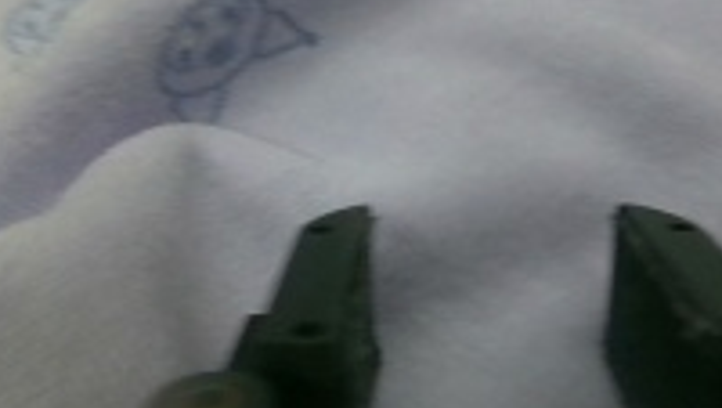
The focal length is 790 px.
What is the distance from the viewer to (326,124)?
0.132 metres

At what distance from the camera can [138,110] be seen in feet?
0.446

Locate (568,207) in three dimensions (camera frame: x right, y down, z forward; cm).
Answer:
(3.1, 0.1, 11.3)

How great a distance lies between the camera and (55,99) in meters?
0.132

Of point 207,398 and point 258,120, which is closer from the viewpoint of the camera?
point 207,398

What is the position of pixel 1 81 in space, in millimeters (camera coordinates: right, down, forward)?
(-61, -21, 139)

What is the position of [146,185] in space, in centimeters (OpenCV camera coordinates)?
(-3.0, -0.2, 11.3)

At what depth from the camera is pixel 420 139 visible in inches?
4.78

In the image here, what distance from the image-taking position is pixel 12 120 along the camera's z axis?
0.429 ft

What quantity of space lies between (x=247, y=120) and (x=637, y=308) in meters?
0.076

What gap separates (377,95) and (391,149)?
0.051 feet

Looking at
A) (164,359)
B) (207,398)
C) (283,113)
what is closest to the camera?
(207,398)

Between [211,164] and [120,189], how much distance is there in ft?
0.046

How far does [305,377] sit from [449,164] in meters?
0.050

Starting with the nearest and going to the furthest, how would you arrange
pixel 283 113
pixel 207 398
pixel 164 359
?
pixel 207 398
pixel 164 359
pixel 283 113

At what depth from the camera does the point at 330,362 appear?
7.2 centimetres

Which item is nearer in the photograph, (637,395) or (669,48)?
(637,395)

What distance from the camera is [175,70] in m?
0.138

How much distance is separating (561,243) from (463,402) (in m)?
0.029

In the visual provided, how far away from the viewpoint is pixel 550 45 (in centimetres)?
13.0

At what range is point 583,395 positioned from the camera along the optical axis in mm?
94

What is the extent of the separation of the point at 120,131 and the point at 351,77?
0.131 ft
